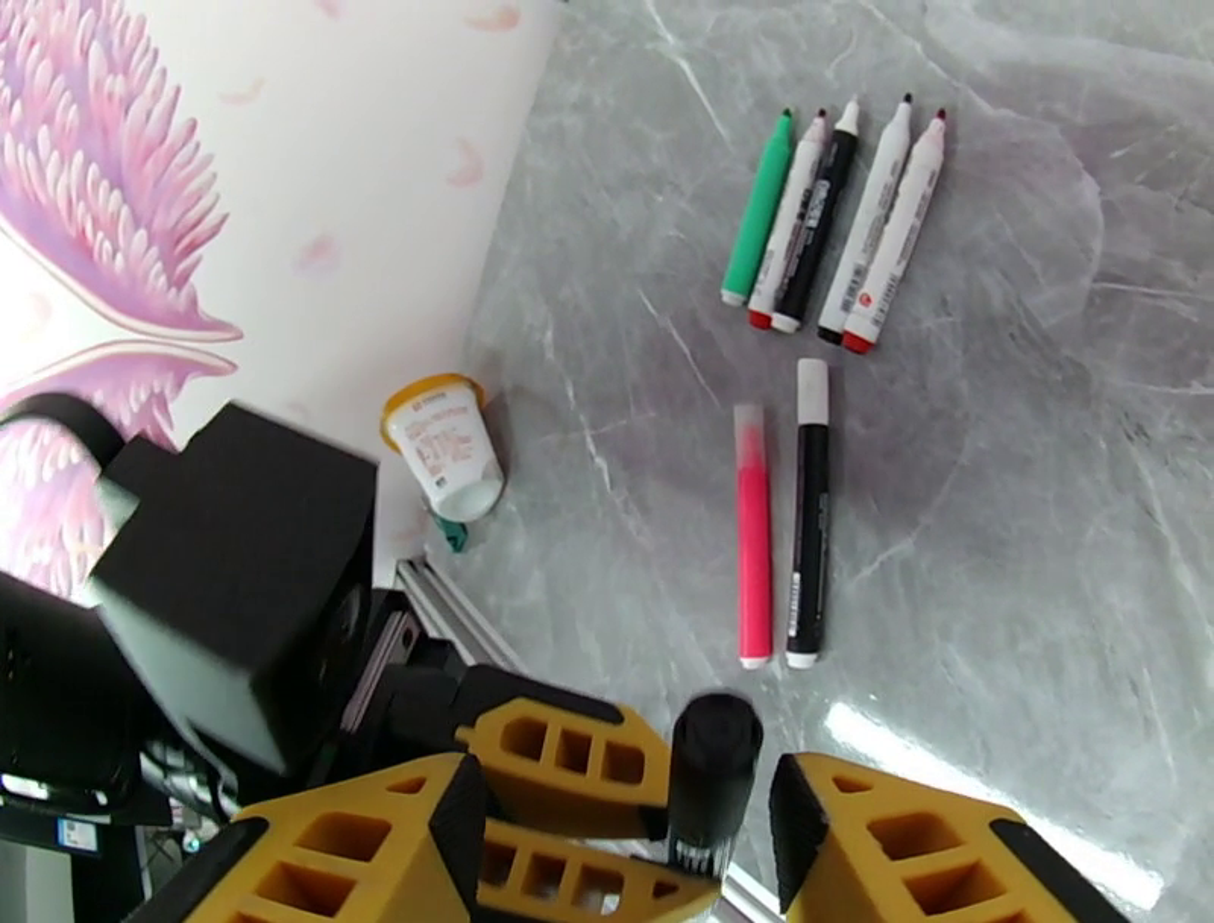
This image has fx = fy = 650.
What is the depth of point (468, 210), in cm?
65.2
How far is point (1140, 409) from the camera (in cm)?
17.7
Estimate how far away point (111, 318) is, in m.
0.468
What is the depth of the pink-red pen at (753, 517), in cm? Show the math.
Physical span ≈ 13.1 cm
Opposite edges: (752, 404), (756, 665)
Apparent span = √((756 − 752)² + (665 − 404)²) = 261 px
Depth = focal length × physical span / apparent span = 650 × 13.1 / 261 = 32.6 cm
